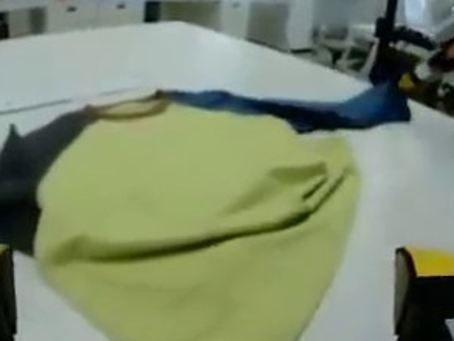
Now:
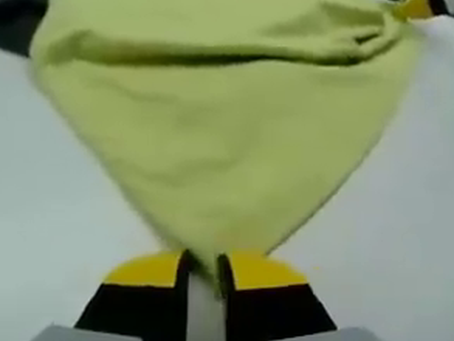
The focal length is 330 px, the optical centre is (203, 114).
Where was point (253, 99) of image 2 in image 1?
[227, 275]
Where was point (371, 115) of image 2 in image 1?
[325, 261]
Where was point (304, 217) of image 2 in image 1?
out of view
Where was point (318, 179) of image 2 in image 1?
[288, 327]
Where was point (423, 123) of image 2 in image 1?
[372, 251]
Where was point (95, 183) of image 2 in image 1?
out of view
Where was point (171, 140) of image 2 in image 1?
[170, 320]
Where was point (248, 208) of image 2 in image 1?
out of view
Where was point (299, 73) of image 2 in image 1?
[261, 242]
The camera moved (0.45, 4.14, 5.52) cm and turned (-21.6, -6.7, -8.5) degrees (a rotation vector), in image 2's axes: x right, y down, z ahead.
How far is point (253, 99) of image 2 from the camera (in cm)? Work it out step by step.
In image 1: (227, 275)
Lens distortion: too large to triangulate
Estimated depth: about 19.3 cm
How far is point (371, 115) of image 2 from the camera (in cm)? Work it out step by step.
In image 1: (325, 261)
Lens distortion: too large to triangulate
Estimated depth: about 19.9 cm
